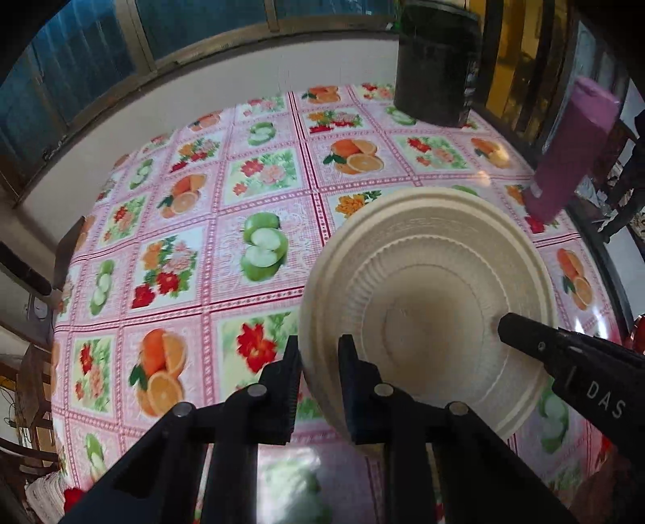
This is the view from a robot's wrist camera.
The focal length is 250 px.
Seen from the camera, the spot at pixel (x=211, y=398) lies at a depth of 18.4 cm.
The spot at pixel (x=166, y=457) appears at a camera distance of 4.5 cm.
The spot at pixel (x=345, y=182) sits 30.1 cm from the camera.
The spot at pixel (x=363, y=93) and the spot at pixel (x=313, y=75) sit about 12.7 cm from each other.
For the spot at pixel (x=312, y=468) versus the spot at pixel (x=460, y=150), the deeper object is the spot at pixel (x=460, y=150).
The photo places the spot at pixel (x=363, y=93) at a depth of 45.1 cm.
The segment joining the spot at pixel (x=166, y=457) and the spot at pixel (x=211, y=398) has a length of 15.9 cm.
